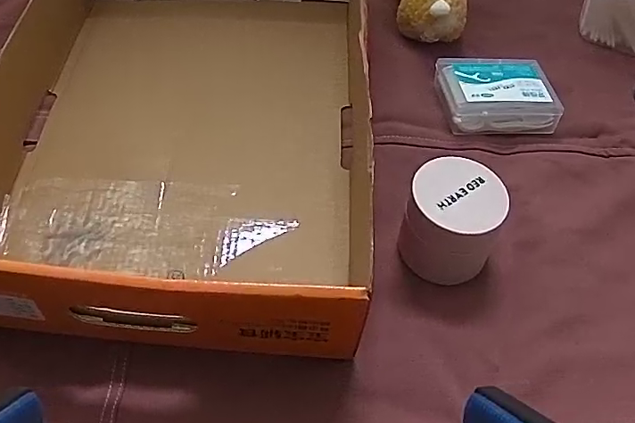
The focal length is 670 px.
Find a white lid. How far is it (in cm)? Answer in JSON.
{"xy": [455, 217], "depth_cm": 33.8}
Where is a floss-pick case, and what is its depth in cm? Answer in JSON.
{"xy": [498, 94], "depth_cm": 42.7}
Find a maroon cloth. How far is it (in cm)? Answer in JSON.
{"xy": [571, 343], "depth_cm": 34.3}
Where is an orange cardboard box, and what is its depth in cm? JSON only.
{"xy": [162, 316], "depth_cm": 31.3}
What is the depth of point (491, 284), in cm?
36.8
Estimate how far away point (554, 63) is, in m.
0.485
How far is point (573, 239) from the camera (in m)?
0.383
